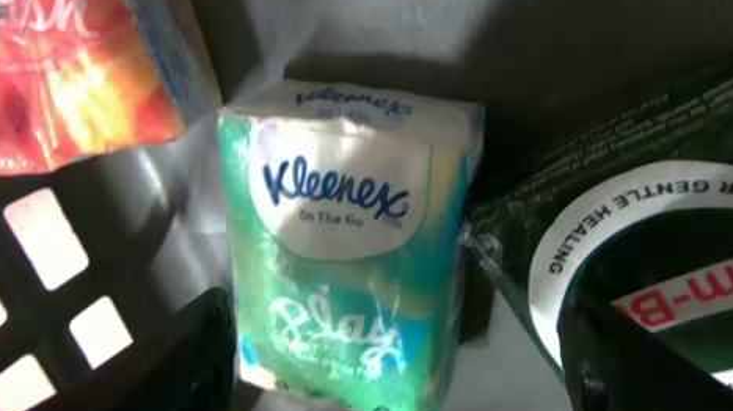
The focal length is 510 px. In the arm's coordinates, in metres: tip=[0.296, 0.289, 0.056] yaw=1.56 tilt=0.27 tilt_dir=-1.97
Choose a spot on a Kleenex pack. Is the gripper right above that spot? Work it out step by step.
Kleenex pack: at (350, 225)
Spot straight below the gripper: (393, 303)
Offset right in the picture ≈ -0.008 m
Offset up in the picture ≈ 0.017 m
Picture right, in the arm's axes = (cos(yaw), sin(yaw)) = (cos(1.56), sin(1.56)) = (0.011, 1.000)
Picture up, in the arm's axes = (-sin(yaw), cos(yaw)) = (-1.000, 0.011)
Move = offset right × picture right + offset up × picture up = -0.008 × (0.011, 1.000) + 0.017 × (-1.000, 0.011) = (-0.017, -0.008) m
Target = tip + move = (0.296, 0.289) + (-0.017, -0.008) = (0.279, 0.281) m
Length of the move = √((-0.017)² + (-0.008)²) = 0.019 m
Lined up (within 0.02 m)? 0.019 < 0.02, so yes
